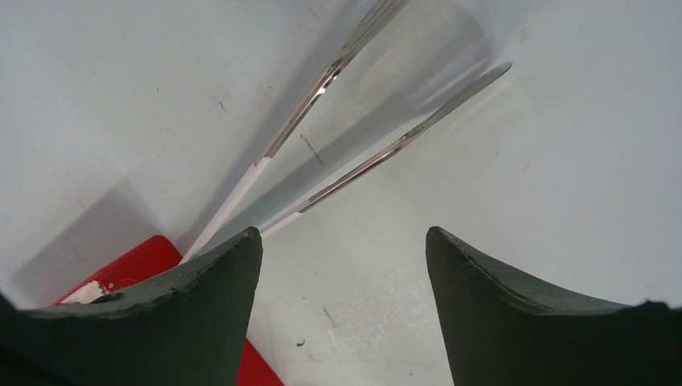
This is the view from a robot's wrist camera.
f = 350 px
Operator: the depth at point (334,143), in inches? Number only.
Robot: 9.1
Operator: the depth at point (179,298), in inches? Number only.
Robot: 3.1
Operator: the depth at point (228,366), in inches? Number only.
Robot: 4.2
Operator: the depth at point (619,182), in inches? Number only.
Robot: 7.6
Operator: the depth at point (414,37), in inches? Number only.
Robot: 7.7
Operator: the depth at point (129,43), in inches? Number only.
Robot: 9.7
